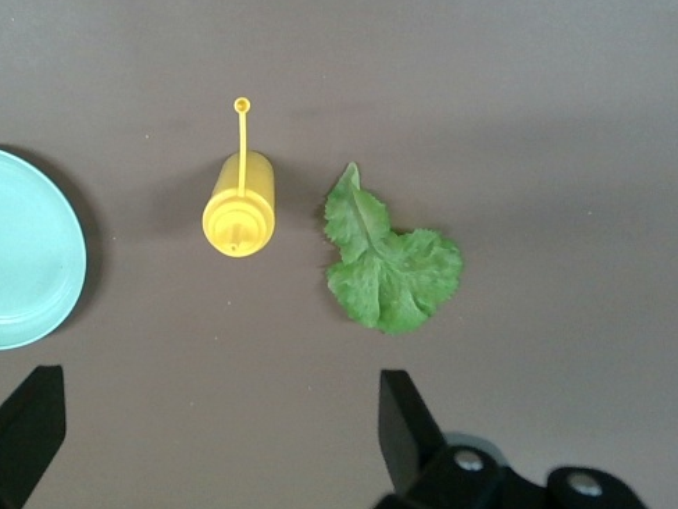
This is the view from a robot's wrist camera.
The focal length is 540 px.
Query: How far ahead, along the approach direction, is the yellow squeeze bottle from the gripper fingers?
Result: ~17.9 centimetres.
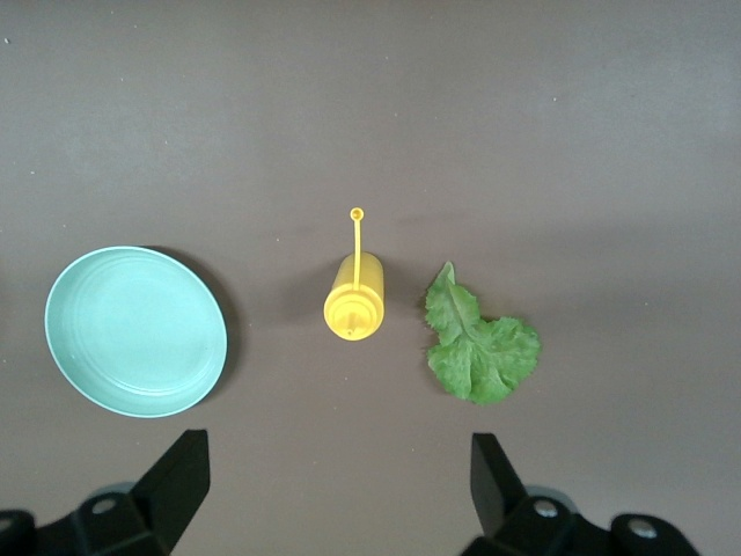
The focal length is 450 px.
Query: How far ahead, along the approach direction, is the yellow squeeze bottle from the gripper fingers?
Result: ~17.9 centimetres.
